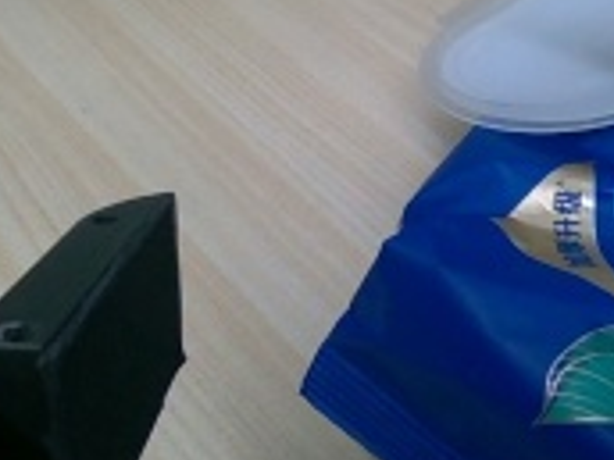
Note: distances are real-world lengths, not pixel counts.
* **dist the point at (x=547, y=158) to the point at (x=308, y=230):** 7 centimeters
* **the point at (x=148, y=258) distance from viewpoint:** 9 centimeters
* **the point at (x=526, y=8) camera range:** 19 centimeters
* **the point at (x=540, y=140) depth from viewpoint:** 15 centimeters
* **distance from camera to the point at (x=48, y=98):** 22 centimeters
